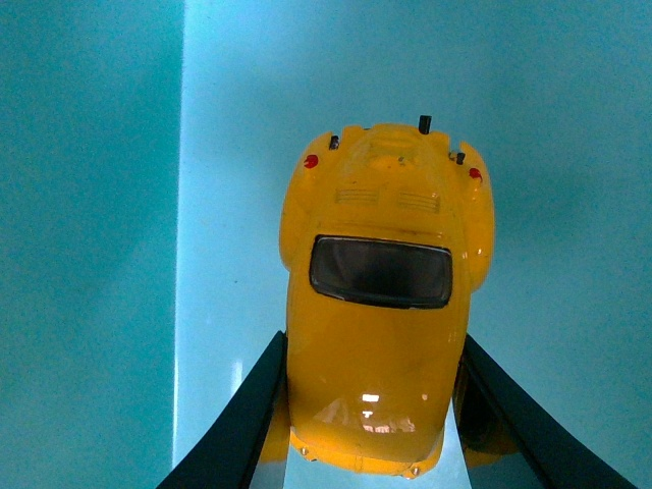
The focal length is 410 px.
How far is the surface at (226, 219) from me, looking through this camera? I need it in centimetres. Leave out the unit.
17.0
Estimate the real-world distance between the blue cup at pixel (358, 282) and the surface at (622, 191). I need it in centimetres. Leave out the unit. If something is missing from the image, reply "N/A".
N/A
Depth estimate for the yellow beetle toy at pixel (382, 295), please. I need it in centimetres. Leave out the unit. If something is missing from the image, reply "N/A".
7.4
